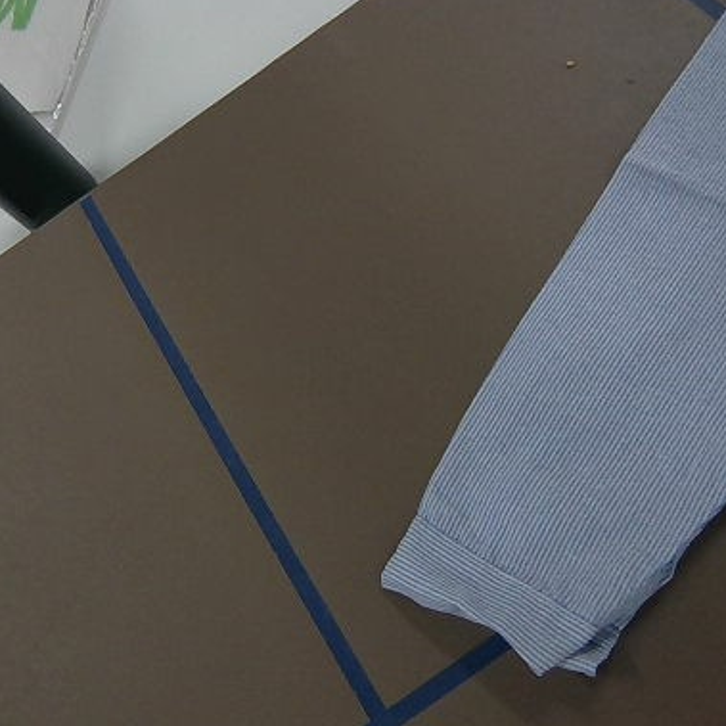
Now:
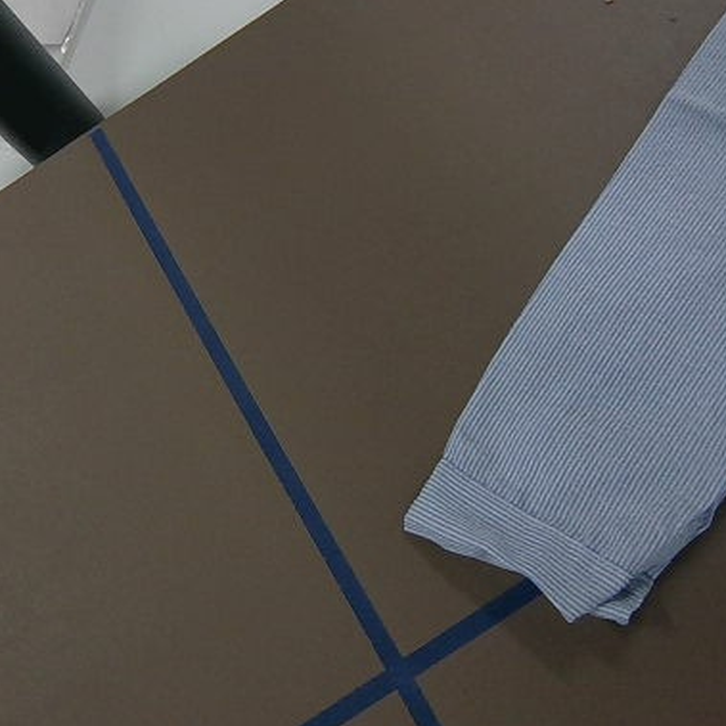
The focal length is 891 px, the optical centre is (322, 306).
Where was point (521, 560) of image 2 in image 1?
[492, 615]
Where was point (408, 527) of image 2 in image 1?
[386, 584]
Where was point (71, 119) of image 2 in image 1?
[64, 187]
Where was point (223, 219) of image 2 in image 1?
[206, 284]
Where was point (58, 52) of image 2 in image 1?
[50, 119]
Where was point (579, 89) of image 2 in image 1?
[541, 153]
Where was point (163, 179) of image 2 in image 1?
[149, 246]
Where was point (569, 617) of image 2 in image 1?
[538, 671]
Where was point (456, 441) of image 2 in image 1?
[430, 498]
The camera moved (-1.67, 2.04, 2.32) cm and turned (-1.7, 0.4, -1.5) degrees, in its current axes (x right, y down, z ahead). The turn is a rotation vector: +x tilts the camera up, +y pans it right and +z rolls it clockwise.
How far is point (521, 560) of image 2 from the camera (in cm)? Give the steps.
In image 1: (492, 615)
Lens distortion: small
With the camera's turn undone = (492, 615) rotated by (1.7, -0.4, 1.5) degrees = (476, 590)
Disparity in x = 476 - 521 = -45 px
Pixels from centre = 476 - 322 = 154 px
Depth = (focal length * move right - pixels from centre * move ahead) / disparity = (891 * (-1.67) - 154 * 2.32) / (-45) = (-1487.97 - 357.28) / (-45) = -1845.25 / (-45) = 41.0 cm
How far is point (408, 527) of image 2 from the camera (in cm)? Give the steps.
In image 1: (386, 584)
Lens distortion: small
With the camera's turn undone = (386, 584) rotated by (1.7, -0.4, 1.5) degrees = (372, 557)
Disparity in x = 372 - 408 = -36 px
Pixels from centre = 372 - 322 = 50 px
Depth = (focal length * move right - pixels from centre * move ahead) / disparity = (891 * (-1.67) - 50 * 2.32) / (-36) = (-1487.97 - 116) / (-36) = -1603.97 / (-36) = 44.6 cm
